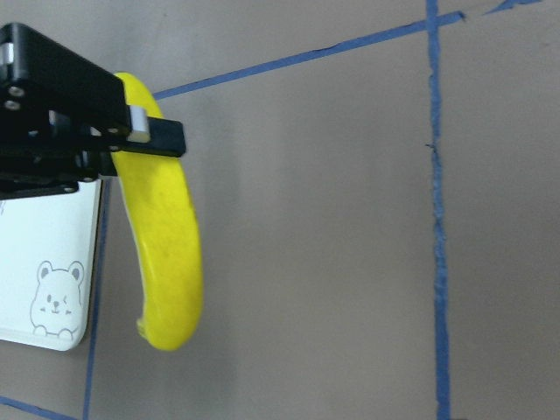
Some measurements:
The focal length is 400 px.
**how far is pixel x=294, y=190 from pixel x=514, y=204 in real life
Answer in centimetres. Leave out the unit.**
18.4

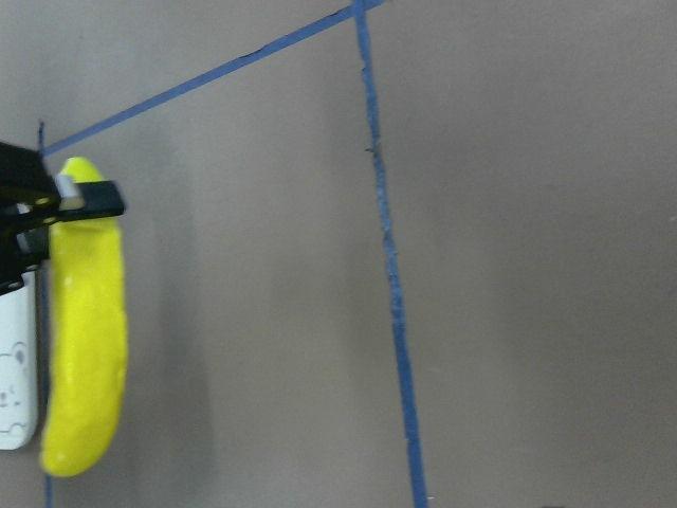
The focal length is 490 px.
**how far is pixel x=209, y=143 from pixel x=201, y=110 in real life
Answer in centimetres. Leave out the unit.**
3.2

